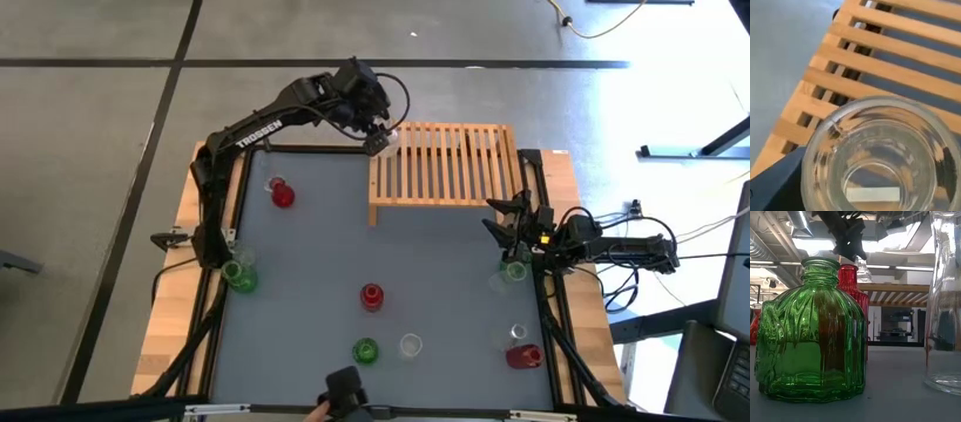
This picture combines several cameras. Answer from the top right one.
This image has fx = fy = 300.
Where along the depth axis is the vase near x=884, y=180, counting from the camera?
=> 9.5 centimeters
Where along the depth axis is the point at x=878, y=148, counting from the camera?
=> 9.6 centimeters
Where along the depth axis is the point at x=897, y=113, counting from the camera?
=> 9.3 centimeters
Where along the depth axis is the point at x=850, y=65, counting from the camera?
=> 25.8 centimeters
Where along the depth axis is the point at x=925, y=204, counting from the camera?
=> 8.7 centimeters
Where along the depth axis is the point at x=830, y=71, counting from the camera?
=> 26.4 centimeters
